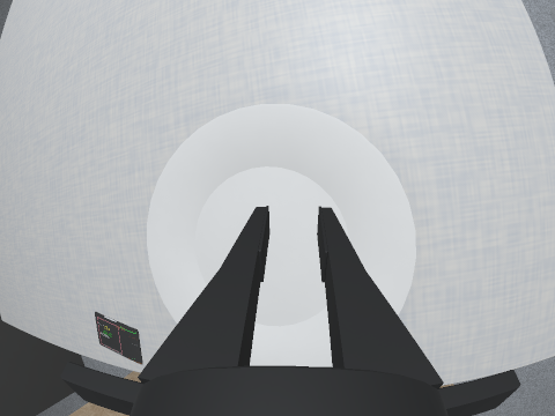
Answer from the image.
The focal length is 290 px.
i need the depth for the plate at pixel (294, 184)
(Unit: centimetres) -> Approximately 24.6 cm
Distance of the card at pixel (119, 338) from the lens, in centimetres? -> Approximately 32.0 cm
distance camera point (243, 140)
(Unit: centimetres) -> Approximately 24.9 cm
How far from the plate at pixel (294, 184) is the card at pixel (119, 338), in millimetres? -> Approximately 304 mm
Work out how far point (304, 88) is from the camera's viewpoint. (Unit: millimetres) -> Approximately 243 mm
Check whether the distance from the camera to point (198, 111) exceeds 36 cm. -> No
